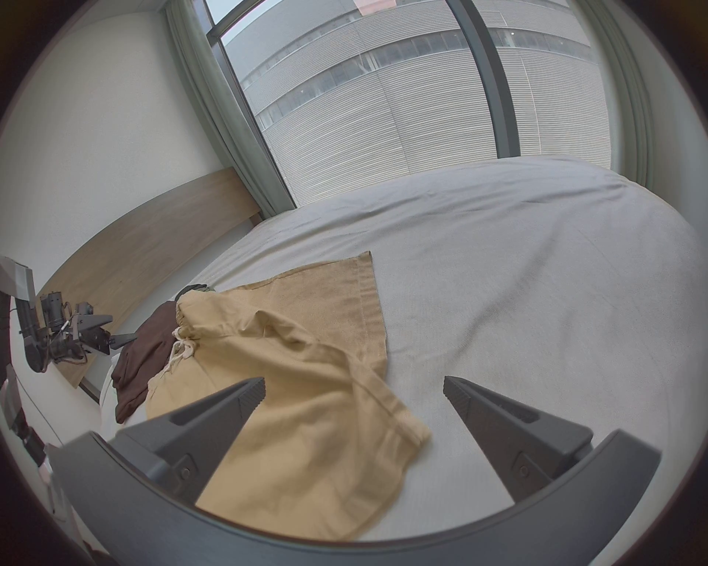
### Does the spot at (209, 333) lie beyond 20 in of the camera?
no

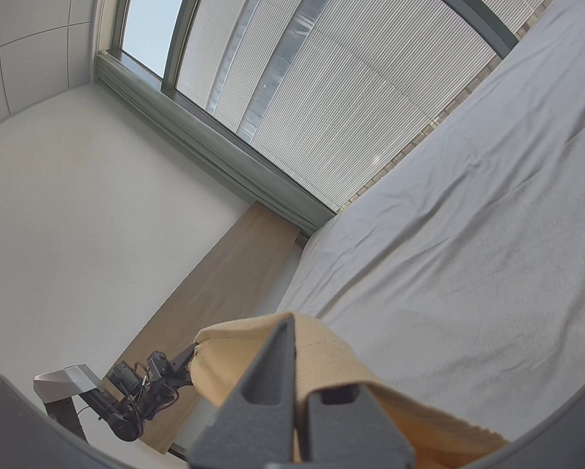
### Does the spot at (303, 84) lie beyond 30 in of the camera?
yes

